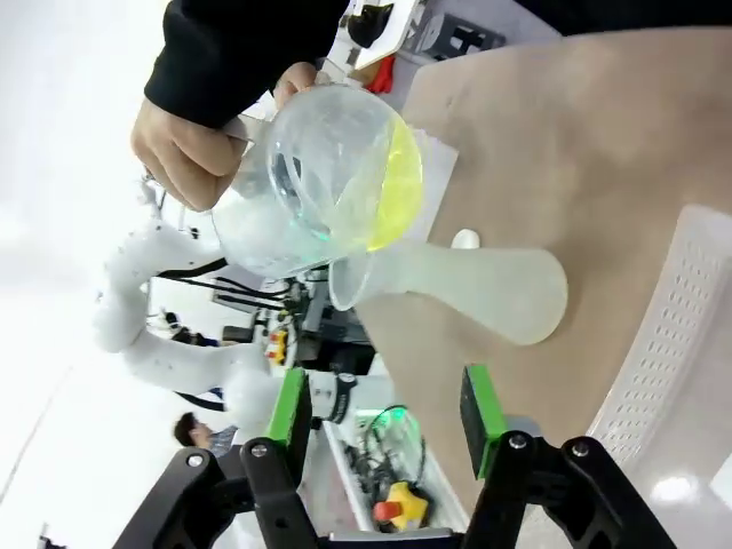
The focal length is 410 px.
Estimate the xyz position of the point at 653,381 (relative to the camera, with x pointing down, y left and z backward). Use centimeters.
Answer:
(7.2, -20.1, -23.7)

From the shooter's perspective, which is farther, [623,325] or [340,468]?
[340,468]

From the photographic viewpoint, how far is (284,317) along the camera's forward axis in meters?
2.391

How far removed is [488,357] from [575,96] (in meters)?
0.334

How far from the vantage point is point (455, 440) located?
50.0 cm

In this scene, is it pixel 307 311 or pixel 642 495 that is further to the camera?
pixel 307 311

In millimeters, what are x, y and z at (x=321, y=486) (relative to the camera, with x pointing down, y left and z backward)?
(625, 142, -1138)

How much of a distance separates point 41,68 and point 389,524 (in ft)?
16.184

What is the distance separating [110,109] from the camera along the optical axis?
338.9cm

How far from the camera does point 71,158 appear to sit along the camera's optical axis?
342.3 centimetres

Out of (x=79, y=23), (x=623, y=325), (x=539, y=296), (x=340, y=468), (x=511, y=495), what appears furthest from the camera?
(x=79, y=23)

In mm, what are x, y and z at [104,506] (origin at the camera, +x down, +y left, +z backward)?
(1459, 1704, -1986)

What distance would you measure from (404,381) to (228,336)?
414.2 cm

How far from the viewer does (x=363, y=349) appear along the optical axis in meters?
2.538

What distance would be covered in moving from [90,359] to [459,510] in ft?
12.029

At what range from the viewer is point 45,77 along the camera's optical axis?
2.979 meters

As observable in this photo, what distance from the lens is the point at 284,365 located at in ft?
6.820

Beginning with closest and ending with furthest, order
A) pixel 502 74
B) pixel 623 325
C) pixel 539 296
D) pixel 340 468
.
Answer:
1. pixel 623 325
2. pixel 539 296
3. pixel 502 74
4. pixel 340 468

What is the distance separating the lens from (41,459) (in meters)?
1.971

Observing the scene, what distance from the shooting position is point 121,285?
68.6 centimetres

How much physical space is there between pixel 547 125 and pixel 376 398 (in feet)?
2.295

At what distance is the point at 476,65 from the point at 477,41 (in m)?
1.880

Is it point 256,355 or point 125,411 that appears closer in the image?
point 256,355
